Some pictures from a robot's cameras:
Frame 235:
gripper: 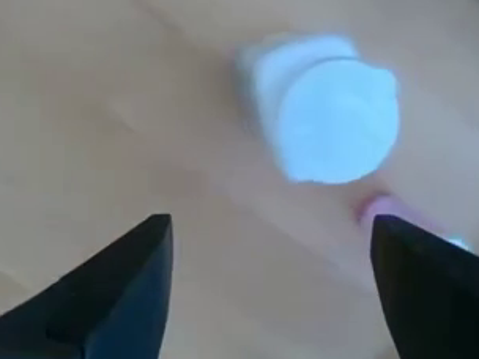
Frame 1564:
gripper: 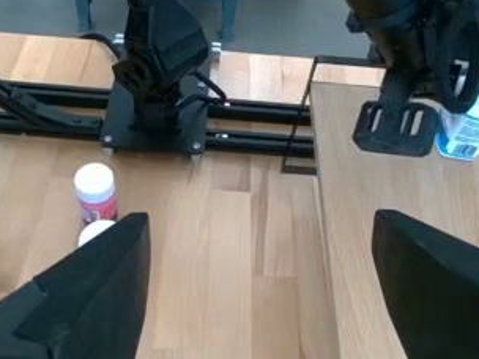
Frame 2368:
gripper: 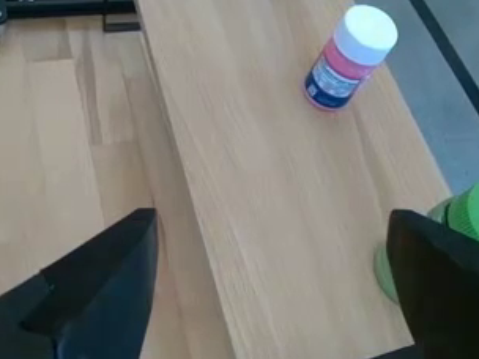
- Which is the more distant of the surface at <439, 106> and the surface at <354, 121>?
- The surface at <439, 106>.
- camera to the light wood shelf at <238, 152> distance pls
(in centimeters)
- Roughly 35.1 centimeters.
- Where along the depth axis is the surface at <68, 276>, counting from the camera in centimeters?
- Roughly 7.4 centimeters.
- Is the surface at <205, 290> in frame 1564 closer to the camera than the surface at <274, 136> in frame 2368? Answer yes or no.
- No.
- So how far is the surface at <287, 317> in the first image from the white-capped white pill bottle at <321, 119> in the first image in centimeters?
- Roughly 14.1 centimeters.
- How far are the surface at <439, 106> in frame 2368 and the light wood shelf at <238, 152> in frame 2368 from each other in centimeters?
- Roughly 146.0 centimeters.
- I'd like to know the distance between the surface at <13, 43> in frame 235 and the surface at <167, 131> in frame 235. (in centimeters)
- Roughly 7.6 centimeters.
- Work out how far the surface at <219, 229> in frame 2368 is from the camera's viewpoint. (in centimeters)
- Roughly 32.0 centimeters.
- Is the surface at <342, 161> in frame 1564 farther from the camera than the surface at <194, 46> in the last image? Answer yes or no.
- Yes.
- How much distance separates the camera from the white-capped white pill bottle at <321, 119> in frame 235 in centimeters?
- Roughly 15.7 centimeters.
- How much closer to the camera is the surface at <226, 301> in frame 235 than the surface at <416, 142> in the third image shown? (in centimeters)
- 13.5 centimeters.
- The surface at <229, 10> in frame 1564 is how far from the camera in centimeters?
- Roughly 177.3 centimeters.
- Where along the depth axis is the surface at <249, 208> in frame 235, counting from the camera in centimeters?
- Roughly 24.7 centimeters.
